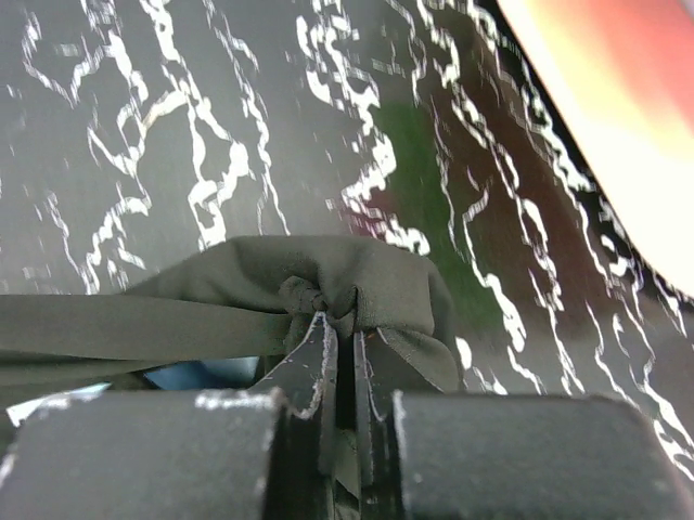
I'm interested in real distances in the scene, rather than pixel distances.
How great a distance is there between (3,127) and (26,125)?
13mm

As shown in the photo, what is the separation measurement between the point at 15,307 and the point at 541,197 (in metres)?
0.362

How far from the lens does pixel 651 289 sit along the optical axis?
327 mm

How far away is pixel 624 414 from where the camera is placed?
0.033 meters

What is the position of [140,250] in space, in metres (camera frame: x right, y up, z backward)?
(-0.132, 0.009, -0.263)

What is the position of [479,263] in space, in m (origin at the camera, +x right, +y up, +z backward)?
(0.092, 0.001, -0.305)

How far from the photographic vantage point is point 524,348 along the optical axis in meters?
0.291

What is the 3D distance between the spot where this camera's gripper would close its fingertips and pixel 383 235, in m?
0.156

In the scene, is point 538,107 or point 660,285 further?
point 538,107

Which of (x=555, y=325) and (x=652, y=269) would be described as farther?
(x=652, y=269)

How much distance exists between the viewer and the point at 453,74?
0.357 m

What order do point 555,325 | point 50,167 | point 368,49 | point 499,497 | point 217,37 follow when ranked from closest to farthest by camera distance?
1. point 499,497
2. point 50,167
3. point 555,325
4. point 217,37
5. point 368,49

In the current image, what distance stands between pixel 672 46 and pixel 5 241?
1.736 feet

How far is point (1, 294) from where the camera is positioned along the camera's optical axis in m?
0.241

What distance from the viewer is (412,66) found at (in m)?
0.351

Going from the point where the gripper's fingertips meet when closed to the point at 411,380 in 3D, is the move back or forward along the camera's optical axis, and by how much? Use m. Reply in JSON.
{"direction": "back", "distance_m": 0.064}

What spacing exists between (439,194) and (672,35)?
0.267 metres

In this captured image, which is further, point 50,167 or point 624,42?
point 624,42

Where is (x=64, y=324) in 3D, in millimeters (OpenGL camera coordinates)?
(-163, -34, -238)

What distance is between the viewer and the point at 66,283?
24.9 centimetres

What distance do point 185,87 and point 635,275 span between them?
0.369 metres

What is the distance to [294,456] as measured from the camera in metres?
0.048

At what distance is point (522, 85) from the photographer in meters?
0.368

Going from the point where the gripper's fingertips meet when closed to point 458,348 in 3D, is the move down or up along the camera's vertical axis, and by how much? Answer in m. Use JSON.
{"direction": "down", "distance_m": 0.036}

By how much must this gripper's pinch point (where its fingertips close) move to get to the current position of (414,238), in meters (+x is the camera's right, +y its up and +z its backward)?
(0.047, 0.038, -0.153)

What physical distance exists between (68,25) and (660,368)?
0.497m

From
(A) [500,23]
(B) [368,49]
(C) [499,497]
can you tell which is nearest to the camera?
(C) [499,497]
